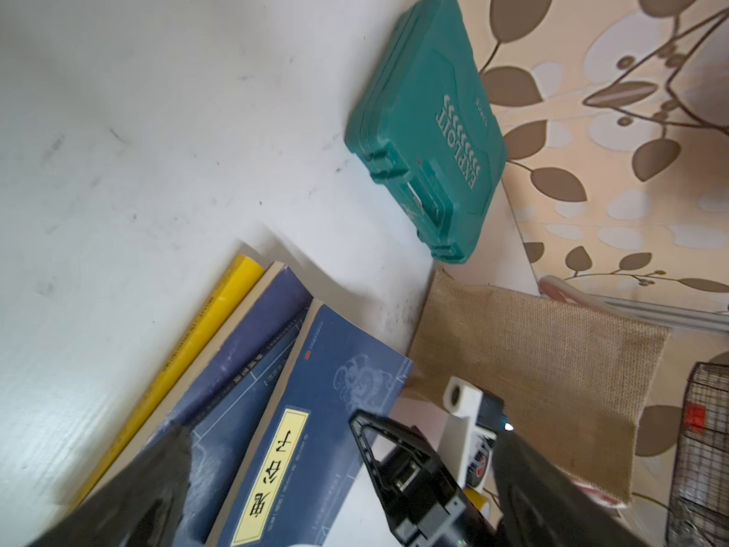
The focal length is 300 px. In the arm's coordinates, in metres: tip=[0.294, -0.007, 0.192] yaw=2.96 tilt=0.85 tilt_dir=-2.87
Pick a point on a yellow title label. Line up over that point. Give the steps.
Yellow title label: pixel (263, 494)
Spot straight below the gripper: (166, 323)
Offset right in the picture ≈ 0.044 m
Offset up in the picture ≈ -0.127 m
Picture right, in the arm's axes = (cos(yaw), sin(yaw)) = (cos(2.96), sin(2.96)) = (-0.984, 0.181)
Picture up, in the arm's axes = (-sin(yaw), cos(yaw)) = (-0.181, -0.984)
Move = offset right * picture right + offset up * picture up = 0.044 * (-0.984, 0.181) + (-0.127) * (-0.181, -0.984) = (-0.020, 0.133) m
New position = tip + move = (0.294, -0.007) + (-0.020, 0.133) = (0.274, 0.126) m
Length of the move = sqrt((-0.020)^2 + 0.133^2) = 0.134 m
Lined up before moving (within 0.02 m)? 0.134 >= 0.02, so no
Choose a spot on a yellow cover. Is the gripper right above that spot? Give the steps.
Yellow cover: pixel (244, 272)
Spot straight below the gripper: (166, 323)
Offset right in the picture ≈ 0.053 m
Offset up in the picture ≈ 0.031 m
Picture right, in the arm's axes = (cos(yaw), sin(yaw)) = (cos(2.96), sin(2.96)) = (-0.984, 0.181)
Picture up, in the arm's axes = (-sin(yaw), cos(yaw)) = (-0.181, -0.984)
Move = offset right * picture right + offset up * picture up = 0.053 * (-0.984, 0.181) + 0.031 * (-0.181, -0.984) = (-0.058, -0.021) m
New position = tip + move = (0.294, -0.007) + (-0.058, -0.021) = (0.236, -0.028) m
Length of the move = sqrt((-0.058)^2 + (-0.021)^2) = 0.062 m
Lined up (within 0.02 m)? 0.062 >= 0.02, so no
